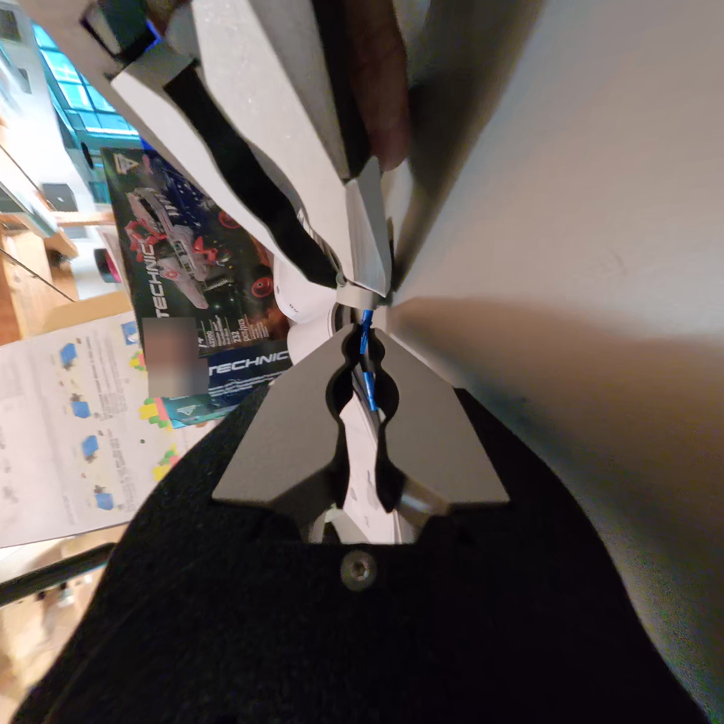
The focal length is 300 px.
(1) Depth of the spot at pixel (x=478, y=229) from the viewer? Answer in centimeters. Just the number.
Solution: 9.4
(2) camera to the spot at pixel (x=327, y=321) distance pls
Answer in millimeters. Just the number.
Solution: 184
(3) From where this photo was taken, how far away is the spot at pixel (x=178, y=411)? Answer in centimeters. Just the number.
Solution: 32.2
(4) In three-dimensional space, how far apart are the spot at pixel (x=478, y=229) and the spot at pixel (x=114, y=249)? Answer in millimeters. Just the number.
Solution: 340
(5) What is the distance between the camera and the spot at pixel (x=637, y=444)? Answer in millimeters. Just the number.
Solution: 70
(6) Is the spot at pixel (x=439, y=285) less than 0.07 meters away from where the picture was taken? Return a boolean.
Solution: false
